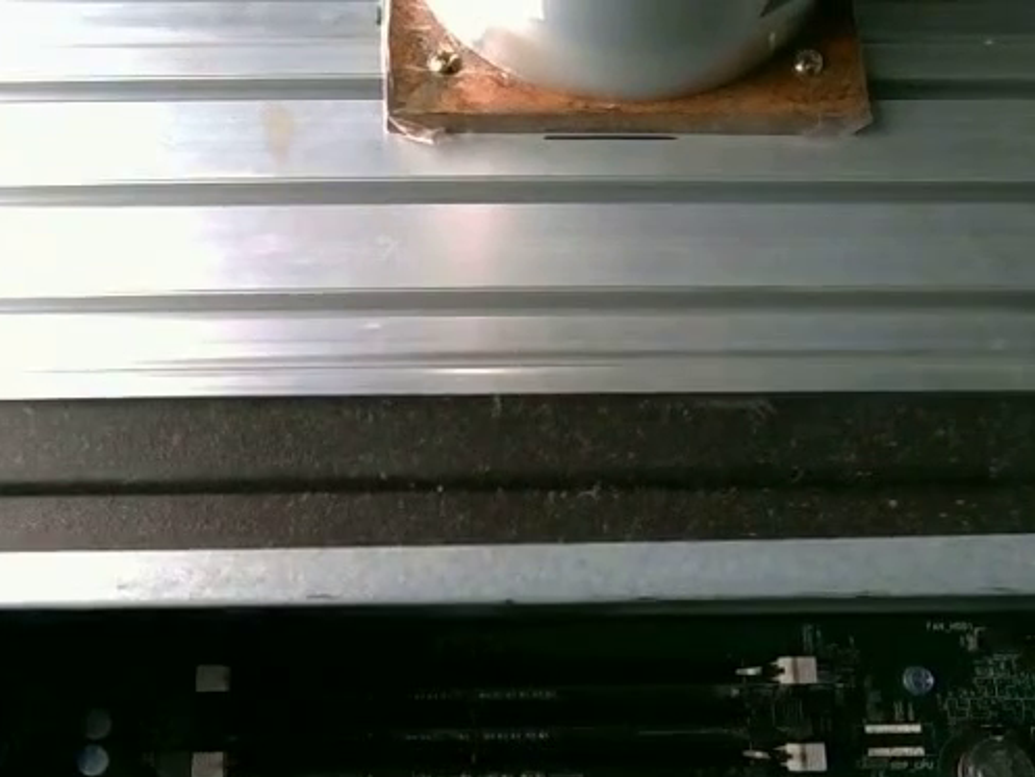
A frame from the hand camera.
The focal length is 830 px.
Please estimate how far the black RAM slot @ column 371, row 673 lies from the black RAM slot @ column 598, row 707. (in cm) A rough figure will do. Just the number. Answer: 6
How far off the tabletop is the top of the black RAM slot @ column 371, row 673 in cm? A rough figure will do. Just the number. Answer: 2
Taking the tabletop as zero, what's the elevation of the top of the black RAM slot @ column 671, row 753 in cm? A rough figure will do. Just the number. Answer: 2
